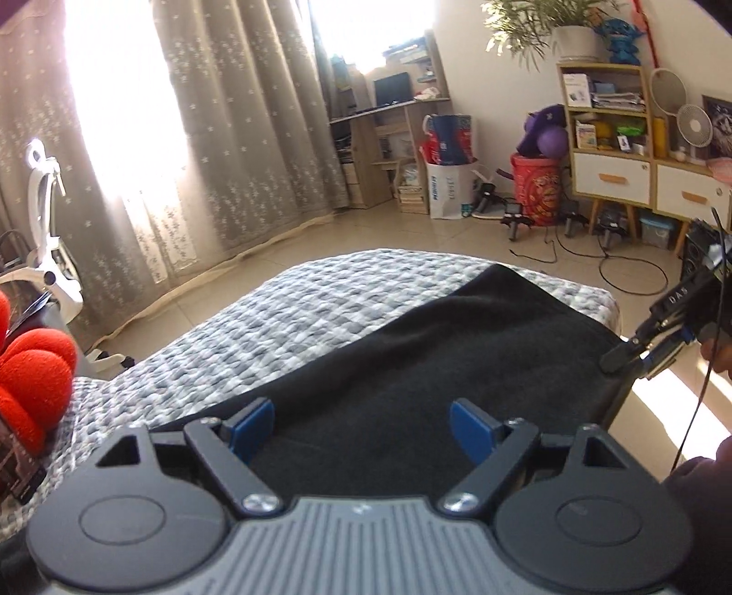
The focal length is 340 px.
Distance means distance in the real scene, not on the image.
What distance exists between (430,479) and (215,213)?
2.12 meters

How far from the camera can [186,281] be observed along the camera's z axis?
1.97 meters

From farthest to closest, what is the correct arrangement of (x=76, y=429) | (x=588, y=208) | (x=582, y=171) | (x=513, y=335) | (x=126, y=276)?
(x=126, y=276) > (x=588, y=208) > (x=582, y=171) > (x=76, y=429) > (x=513, y=335)

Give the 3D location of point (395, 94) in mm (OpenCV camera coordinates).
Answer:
(259, -1642, 2071)

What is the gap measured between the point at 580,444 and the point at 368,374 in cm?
23.0

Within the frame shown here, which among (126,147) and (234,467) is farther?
(126,147)

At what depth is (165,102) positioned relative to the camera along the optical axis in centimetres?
146.5

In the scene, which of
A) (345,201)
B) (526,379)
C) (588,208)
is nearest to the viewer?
(526,379)

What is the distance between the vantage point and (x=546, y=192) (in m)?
1.40

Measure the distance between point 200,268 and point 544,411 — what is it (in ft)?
7.10

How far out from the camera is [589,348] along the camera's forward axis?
0.26 m

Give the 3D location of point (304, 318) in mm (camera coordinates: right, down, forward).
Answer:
(-71, -4, 441)

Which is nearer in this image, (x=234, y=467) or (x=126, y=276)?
(x=234, y=467)

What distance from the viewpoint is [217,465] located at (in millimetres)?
68

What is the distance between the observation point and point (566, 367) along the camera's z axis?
252 mm

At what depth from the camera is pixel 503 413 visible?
0.23 meters

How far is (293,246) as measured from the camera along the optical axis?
2134 millimetres

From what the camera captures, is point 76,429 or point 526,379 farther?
point 76,429

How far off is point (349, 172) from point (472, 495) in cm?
259.1

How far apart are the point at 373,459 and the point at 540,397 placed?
0.446 feet

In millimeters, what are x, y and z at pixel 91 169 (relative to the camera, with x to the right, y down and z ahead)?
(-1503, -858, 1329)

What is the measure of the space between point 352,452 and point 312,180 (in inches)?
92.09

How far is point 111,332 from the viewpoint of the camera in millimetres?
1680
